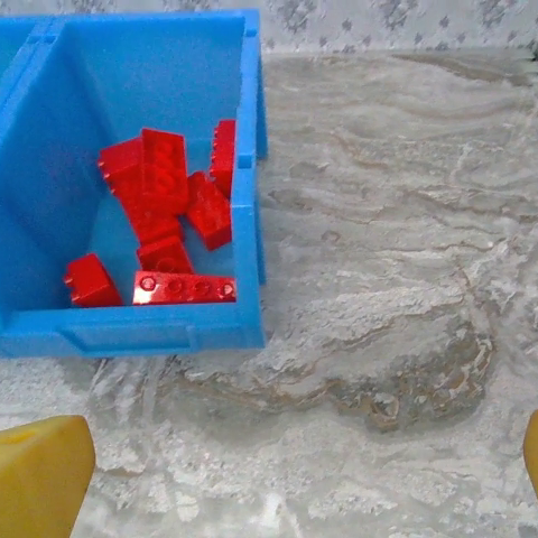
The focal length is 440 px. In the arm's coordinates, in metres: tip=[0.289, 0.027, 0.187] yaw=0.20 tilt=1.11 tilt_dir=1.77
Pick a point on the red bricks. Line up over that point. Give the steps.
Red bricks: at (164, 214)
Where the gripper would land: below the image
Offset right in the image ≈ -0.106 m
Offset up in the image ≈ 0.203 m
Image right, in the arm's axes = (cos(yaw), sin(yaw)) = (cos(0.20), sin(0.20)) = (0.980, 0.199)
Image up, in the arm's axes = (-sin(yaw), cos(yaw)) = (-0.199, 0.980)
Move = offset right × image right + offset up × image up = -0.106 × (0.980, 0.199) + 0.203 × (-0.199, 0.980) = (-0.144, 0.178) m
Target = tip + move = (0.289, 0.027) + (-0.144, 0.178) = (0.145, 0.205) m
Length of the move = √((-0.144)² + 0.178²) = 0.229 m
Lined up before moving (within 0.02 m)? 0.229 ≥ 0.02, so no
